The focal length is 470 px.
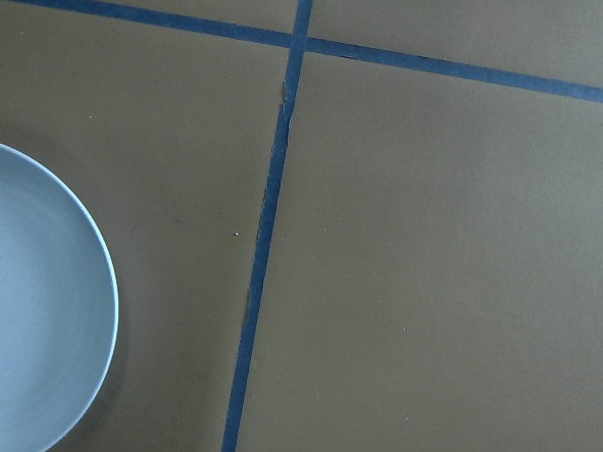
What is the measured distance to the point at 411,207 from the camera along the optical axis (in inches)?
13.19

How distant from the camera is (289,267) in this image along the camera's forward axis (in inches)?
13.20

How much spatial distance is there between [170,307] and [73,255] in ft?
0.24

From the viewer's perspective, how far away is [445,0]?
1.089ft

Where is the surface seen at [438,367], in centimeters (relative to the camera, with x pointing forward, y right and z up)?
(33.8, 9.8, -10.2)

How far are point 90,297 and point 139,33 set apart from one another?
0.610ft

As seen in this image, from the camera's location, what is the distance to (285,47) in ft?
1.09

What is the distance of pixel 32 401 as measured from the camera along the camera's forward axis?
1.059ft

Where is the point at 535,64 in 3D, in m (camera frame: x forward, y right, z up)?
(0.334, 0.166, 0.115)

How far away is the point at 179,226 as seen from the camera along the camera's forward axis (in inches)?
13.13

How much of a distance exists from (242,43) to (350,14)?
0.258ft

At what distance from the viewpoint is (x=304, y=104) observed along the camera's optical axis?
333 mm

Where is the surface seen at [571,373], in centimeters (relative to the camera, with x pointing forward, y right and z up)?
(33.9, 19.6, -10.7)

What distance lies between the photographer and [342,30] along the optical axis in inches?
13.07

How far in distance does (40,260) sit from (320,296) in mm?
196

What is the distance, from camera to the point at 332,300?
0.34 m

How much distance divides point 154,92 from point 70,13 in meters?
0.08

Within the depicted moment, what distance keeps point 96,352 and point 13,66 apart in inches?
8.12
